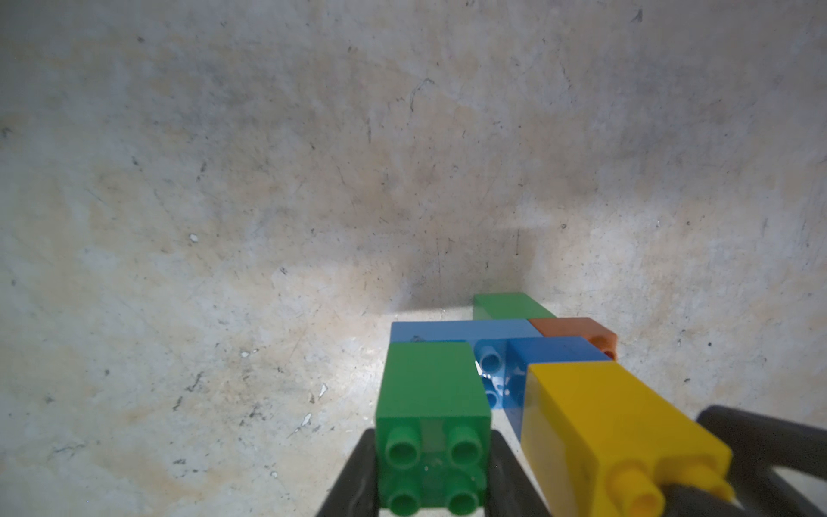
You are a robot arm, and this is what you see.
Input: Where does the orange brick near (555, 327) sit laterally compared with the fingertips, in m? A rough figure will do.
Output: Probably 0.05 metres right.
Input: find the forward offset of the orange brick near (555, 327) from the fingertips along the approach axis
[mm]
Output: 29 millimetres along the approach axis.
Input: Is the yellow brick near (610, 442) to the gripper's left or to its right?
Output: Confirmed: right.
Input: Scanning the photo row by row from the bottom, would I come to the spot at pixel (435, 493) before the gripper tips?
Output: Yes.
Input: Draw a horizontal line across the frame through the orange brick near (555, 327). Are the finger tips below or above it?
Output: The finger tips appear below the orange brick near (555, 327) in the frame.
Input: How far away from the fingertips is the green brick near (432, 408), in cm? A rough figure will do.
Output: I'd put it at 3 centimetres.
